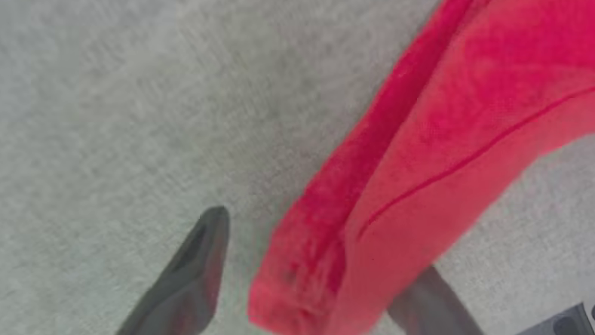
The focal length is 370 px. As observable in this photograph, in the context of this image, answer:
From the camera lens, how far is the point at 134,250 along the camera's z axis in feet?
0.419

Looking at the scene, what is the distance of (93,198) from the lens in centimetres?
12.4

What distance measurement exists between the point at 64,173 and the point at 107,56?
4.1 cm

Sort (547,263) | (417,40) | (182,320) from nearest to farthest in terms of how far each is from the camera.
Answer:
(182,320), (417,40), (547,263)

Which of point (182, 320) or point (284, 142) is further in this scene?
point (284, 142)

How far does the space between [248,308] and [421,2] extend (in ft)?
0.349

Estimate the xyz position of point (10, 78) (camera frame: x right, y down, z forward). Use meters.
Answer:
(-0.088, -0.027, 0.117)

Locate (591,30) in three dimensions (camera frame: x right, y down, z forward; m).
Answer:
(0.074, -0.035, 0.088)

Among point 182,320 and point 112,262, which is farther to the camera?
point 112,262

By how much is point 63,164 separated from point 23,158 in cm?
1.4

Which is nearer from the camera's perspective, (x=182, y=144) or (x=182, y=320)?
(x=182, y=320)

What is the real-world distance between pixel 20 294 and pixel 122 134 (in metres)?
0.075

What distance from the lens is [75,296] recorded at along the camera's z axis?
0.134 metres

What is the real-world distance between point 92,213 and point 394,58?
108 millimetres

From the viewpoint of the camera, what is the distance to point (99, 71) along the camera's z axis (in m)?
0.114

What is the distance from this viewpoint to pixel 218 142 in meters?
0.117

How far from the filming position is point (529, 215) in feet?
0.398

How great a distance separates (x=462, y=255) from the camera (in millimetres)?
126

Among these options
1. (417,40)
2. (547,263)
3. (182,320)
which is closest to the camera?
(182,320)

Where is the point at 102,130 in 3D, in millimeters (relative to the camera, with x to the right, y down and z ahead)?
(-60, -11, 118)

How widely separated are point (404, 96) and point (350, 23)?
0.026 m

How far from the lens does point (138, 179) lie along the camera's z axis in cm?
12.2

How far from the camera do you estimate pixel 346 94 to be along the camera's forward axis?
111mm
